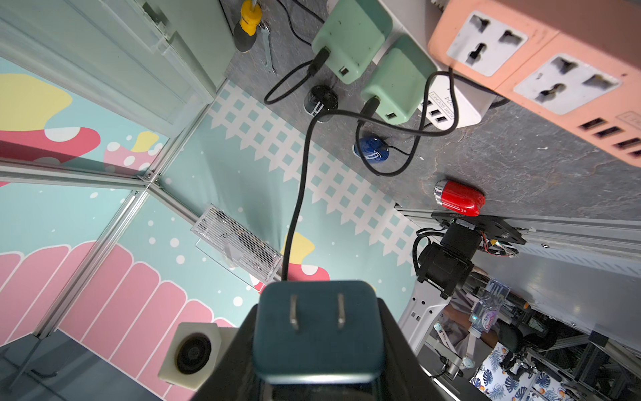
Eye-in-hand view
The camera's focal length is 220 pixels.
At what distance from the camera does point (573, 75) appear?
Approx. 12.6 cm
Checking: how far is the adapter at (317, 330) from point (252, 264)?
Approx. 58.8 cm
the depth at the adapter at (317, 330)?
Approx. 7.3 cm
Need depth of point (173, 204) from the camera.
Approx. 73.8 cm
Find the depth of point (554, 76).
Approx. 13.2 cm
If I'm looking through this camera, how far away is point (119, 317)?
Approx. 75.0 cm
